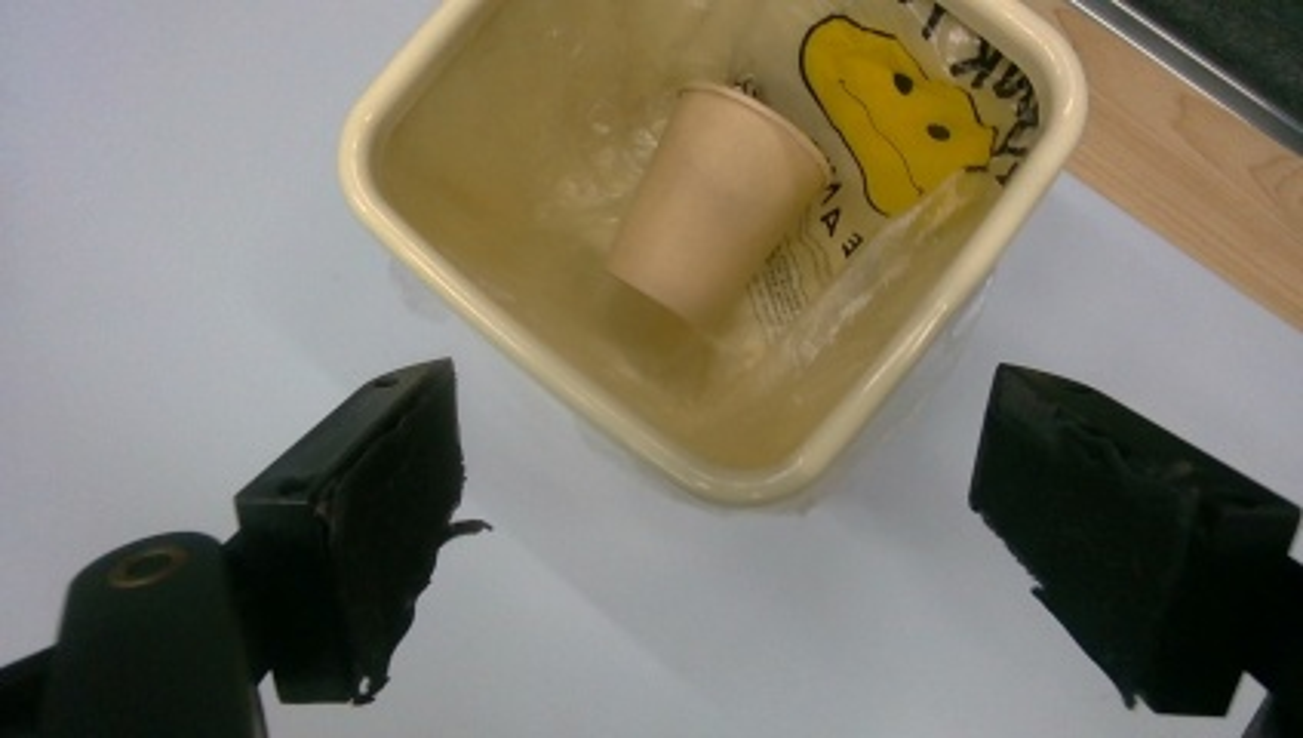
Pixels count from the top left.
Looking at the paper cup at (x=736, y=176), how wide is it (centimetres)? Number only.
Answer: 5.9
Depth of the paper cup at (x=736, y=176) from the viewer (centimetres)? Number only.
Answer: 25.2
